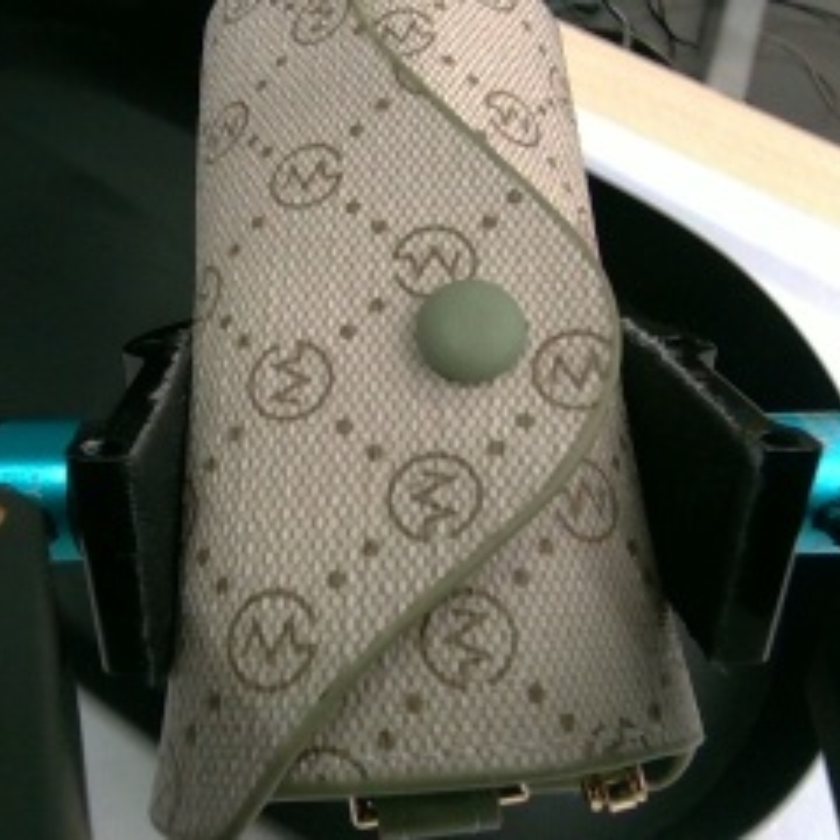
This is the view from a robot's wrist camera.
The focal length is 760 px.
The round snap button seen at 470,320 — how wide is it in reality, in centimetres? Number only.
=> 1.1
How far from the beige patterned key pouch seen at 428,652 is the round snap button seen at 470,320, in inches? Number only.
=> 1.4
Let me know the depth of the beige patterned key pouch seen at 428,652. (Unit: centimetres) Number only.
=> 7.6
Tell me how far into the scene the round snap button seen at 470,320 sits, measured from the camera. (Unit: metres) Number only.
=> 0.080
